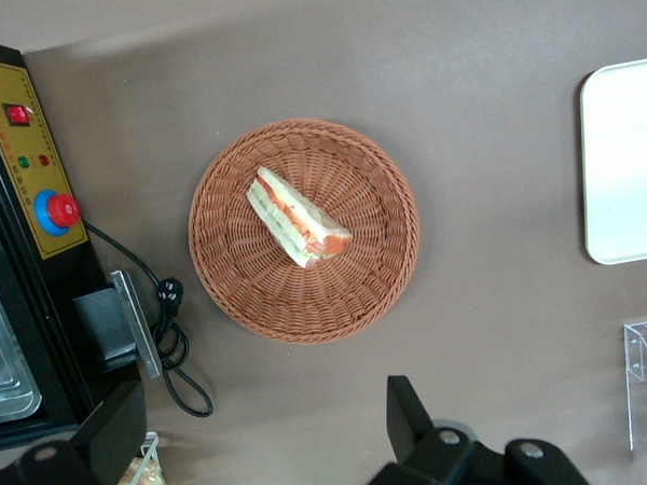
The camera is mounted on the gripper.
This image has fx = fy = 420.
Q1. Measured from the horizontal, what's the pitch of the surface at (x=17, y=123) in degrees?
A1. 86 degrees

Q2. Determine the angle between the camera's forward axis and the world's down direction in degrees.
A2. 14 degrees

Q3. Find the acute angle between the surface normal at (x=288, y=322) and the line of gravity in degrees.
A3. 53 degrees

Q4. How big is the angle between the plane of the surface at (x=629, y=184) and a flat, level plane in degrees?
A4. 1 degree

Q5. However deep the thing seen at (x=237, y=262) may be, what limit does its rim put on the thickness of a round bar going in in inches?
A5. 11 inches

